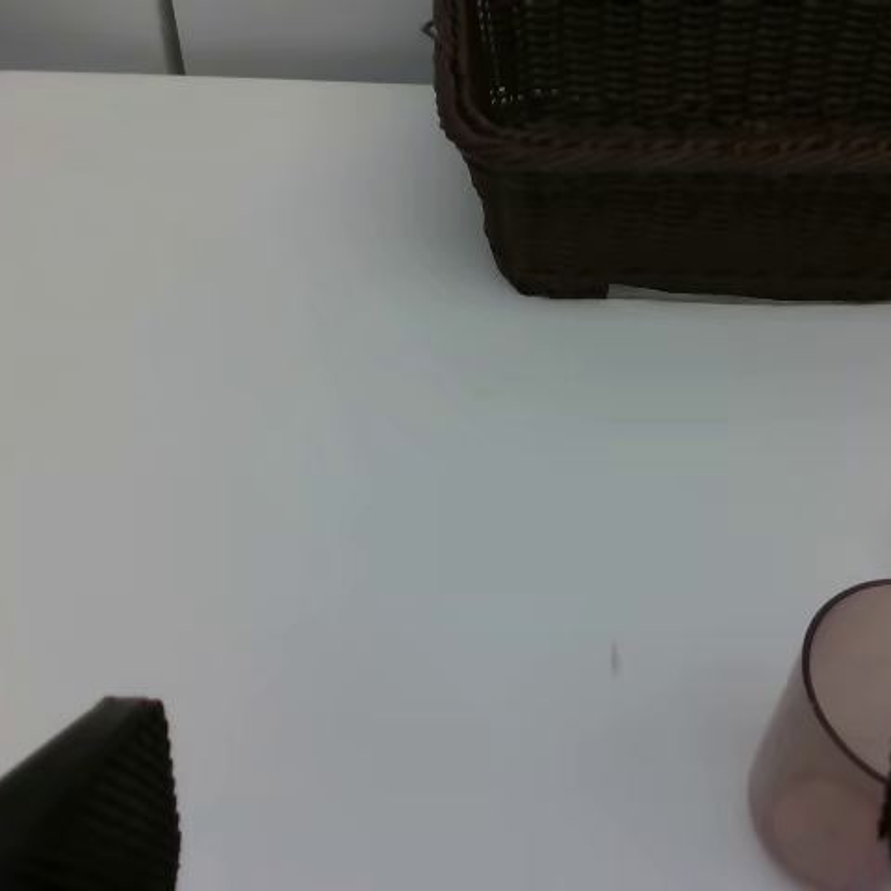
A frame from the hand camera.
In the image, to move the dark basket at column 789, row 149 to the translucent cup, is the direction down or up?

Down.

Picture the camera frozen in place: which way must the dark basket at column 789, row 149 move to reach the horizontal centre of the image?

Left.

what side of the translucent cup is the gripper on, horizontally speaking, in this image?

Left.

